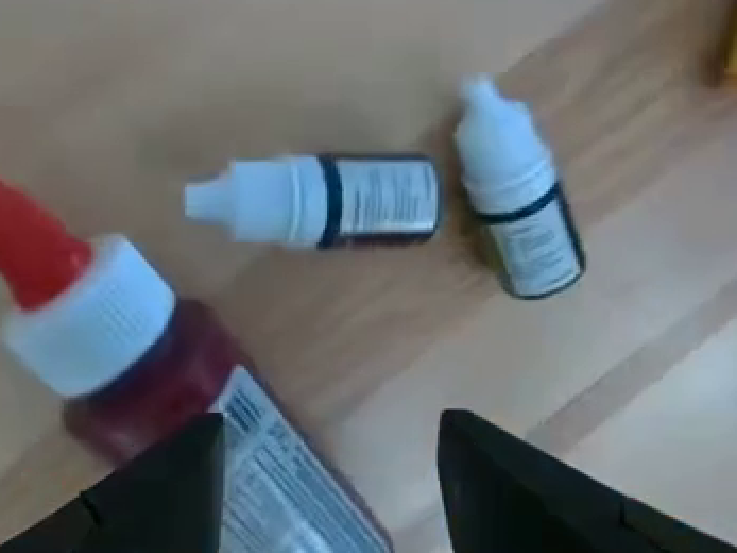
<question>Hey, how wide's the white cap @ x=83, y=339 (centimetres)?</question>
<answer>1.6 centimetres</answer>
<question>How far are the red bottle @ x=126, y=347 and the white cap @ x=83, y=339 from each other (centimetres)?</question>
<answer>0.7 centimetres</answer>
<question>Could you estimate how far the red bottle @ x=126, y=347 is from the camera (centimetres)?</question>
<answer>11.6 centimetres</answer>
